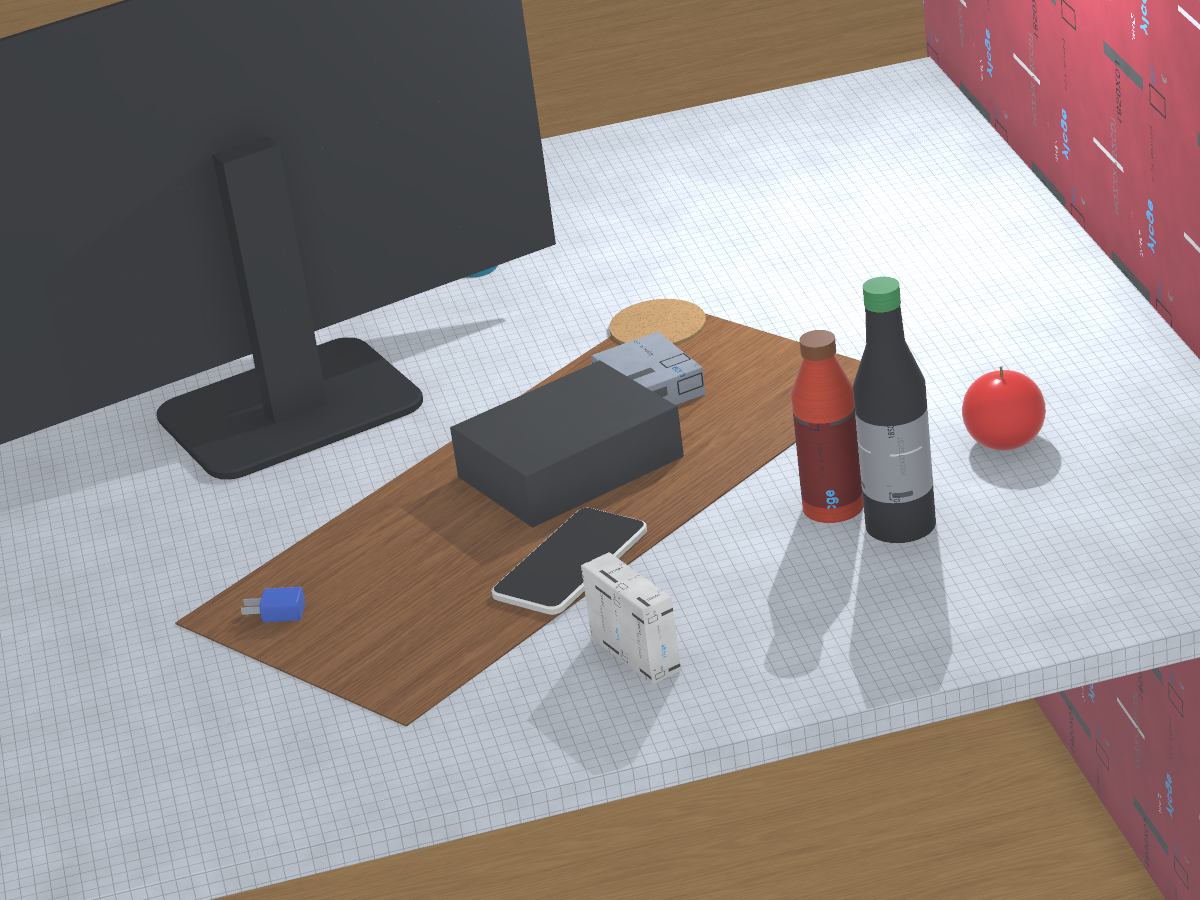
[request] What depth would a depth sensor at the camera report for the phone at column 564, row 558 (metres)? Reply in plain English.
[reply] About 2.66 m from the camera.
[request] Depth reading at the box at column 657, row 367 (metres)? Reply in plain English.
[reply] It's roughly 2.88 m from the lens.
[request] Estimate how far from the lens point column 501, row 869 is. Give it in metres. Reply in plain English.
[reply] I'd say 3.50 m.
[request] Point column 999, row 458 is less than 2 m from camera, true? Return a boolean.
[reply] False
[request] How far away does point column 483, row 849 sit from the point where this was shot (metres)? Reply in plain English.
[reply] That's 3.53 m.
